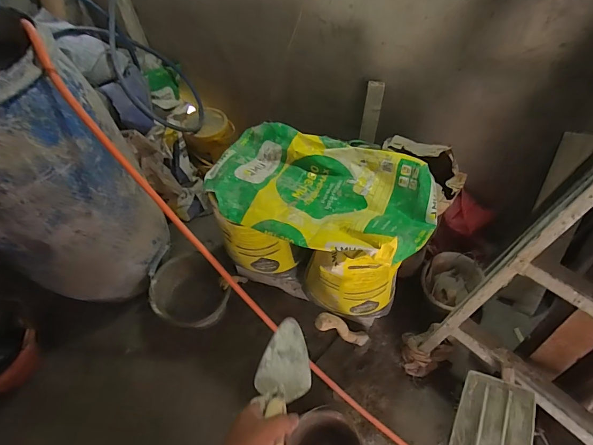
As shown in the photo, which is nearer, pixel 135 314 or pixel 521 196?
pixel 521 196

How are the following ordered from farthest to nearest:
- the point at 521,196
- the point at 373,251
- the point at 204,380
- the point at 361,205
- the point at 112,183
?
the point at 204,380 → the point at 521,196 → the point at 112,183 → the point at 361,205 → the point at 373,251

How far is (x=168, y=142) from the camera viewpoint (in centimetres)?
147.1

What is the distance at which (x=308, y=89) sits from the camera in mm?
1361

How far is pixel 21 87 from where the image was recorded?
81.9 centimetres

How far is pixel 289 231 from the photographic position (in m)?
0.91

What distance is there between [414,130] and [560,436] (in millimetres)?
1181

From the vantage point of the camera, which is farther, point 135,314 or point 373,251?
point 135,314

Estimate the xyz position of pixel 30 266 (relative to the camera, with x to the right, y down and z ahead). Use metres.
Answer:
(-0.777, 0.131, 1.117)

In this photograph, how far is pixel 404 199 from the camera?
0.96m

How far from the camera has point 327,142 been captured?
1.08 meters

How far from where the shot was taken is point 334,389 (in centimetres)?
123.1

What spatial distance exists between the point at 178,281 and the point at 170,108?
2.375 feet

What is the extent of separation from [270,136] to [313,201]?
0.26 metres

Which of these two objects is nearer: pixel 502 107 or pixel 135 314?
pixel 502 107

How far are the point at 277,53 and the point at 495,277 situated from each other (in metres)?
1.07

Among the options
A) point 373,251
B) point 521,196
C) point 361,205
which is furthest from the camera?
point 521,196

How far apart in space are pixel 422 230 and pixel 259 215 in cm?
43.0

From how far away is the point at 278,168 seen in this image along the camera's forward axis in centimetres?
109.4

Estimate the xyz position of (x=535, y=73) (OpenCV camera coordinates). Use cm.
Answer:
(72.1, -44.8, 101.2)

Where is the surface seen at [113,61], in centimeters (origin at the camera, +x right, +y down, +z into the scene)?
(-61.9, -55.1, 128.6)

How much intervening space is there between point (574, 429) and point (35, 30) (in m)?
1.66

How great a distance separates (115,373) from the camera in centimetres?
141.1
